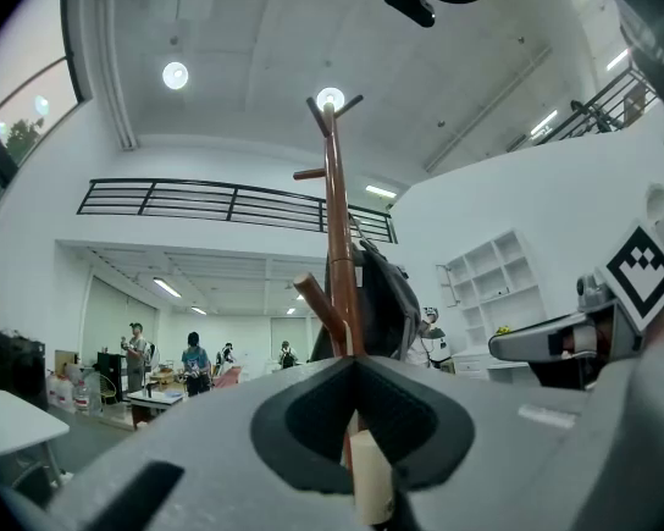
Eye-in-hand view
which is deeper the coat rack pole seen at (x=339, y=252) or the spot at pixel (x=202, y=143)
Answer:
spot at pixel (x=202, y=143)
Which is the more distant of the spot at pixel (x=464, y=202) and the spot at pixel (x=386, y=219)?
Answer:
spot at pixel (x=386, y=219)
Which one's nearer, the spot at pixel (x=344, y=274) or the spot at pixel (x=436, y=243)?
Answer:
spot at pixel (x=344, y=274)
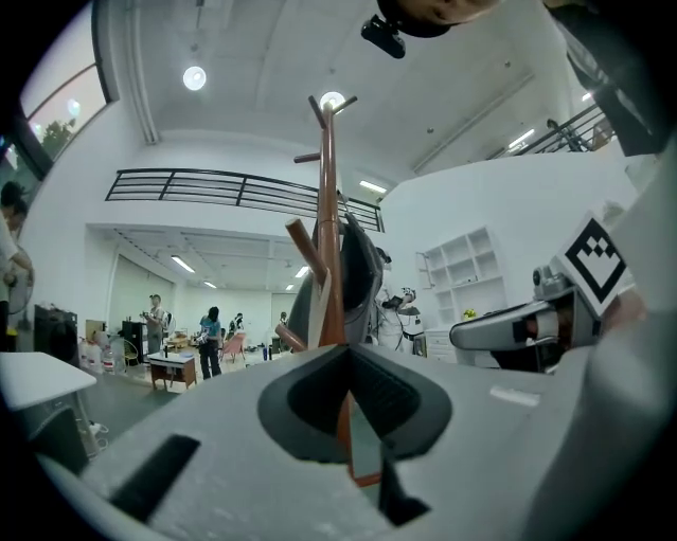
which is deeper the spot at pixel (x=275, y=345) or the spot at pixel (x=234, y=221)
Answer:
spot at pixel (x=275, y=345)
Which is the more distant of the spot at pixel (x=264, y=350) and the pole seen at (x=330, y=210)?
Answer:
spot at pixel (x=264, y=350)
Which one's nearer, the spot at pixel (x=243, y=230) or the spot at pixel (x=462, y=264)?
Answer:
spot at pixel (x=462, y=264)
